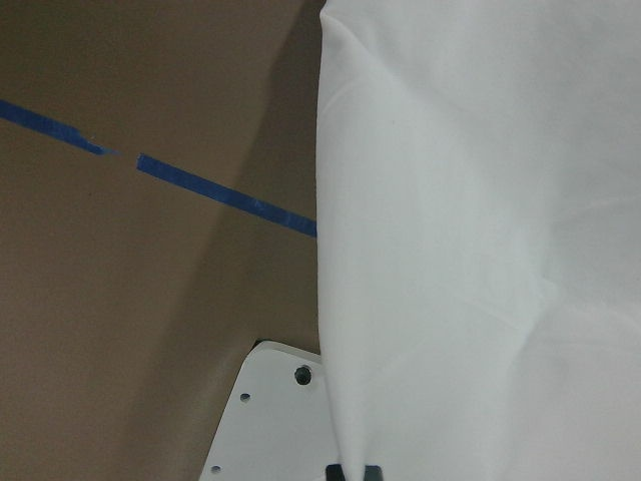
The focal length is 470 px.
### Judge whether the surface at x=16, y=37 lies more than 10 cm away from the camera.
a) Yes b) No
a

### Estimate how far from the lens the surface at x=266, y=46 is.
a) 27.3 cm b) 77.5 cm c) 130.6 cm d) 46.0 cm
a

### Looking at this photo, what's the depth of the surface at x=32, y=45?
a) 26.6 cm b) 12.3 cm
a

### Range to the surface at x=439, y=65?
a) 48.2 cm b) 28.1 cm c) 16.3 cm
b

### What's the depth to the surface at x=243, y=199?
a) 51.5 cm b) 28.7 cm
b

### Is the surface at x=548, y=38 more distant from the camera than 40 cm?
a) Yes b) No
b

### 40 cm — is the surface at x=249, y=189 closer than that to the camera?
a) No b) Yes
b

